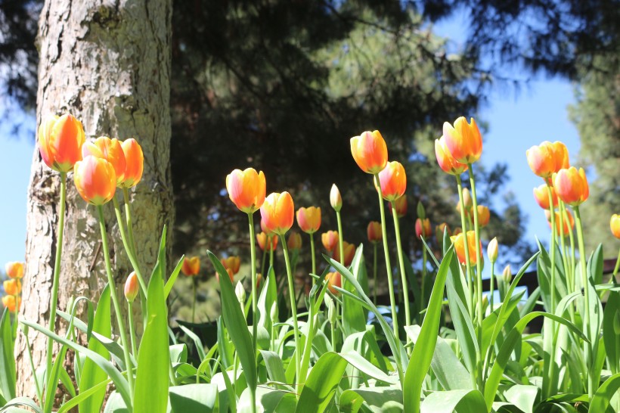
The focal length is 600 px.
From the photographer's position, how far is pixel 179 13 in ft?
13.6

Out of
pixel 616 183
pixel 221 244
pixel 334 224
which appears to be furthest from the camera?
pixel 616 183

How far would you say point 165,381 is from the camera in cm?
81

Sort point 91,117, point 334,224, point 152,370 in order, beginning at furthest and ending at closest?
point 334,224
point 91,117
point 152,370

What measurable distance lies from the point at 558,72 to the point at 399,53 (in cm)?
122

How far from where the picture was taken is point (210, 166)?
4.53 metres

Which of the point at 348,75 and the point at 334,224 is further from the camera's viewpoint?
the point at 348,75

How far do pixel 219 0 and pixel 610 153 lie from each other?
10.9 m

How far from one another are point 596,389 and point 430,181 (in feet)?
18.7

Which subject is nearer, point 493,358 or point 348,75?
point 493,358

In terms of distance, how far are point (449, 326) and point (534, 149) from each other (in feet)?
4.78

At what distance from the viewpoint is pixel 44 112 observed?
5.87 ft

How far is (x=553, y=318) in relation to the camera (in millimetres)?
1001

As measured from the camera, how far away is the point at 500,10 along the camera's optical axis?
442cm

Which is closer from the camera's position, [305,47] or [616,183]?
[305,47]

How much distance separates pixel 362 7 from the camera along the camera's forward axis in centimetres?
454

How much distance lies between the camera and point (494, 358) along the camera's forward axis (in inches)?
46.7

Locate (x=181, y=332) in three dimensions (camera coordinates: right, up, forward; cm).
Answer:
(-54, -53, 254)

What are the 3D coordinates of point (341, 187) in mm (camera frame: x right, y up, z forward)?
(230, 136, 4438)

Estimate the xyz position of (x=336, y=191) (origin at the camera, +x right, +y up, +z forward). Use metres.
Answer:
(0.06, 0.03, 1.37)

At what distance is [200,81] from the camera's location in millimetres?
5332

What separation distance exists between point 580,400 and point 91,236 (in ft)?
4.14

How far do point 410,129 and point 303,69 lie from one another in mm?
951
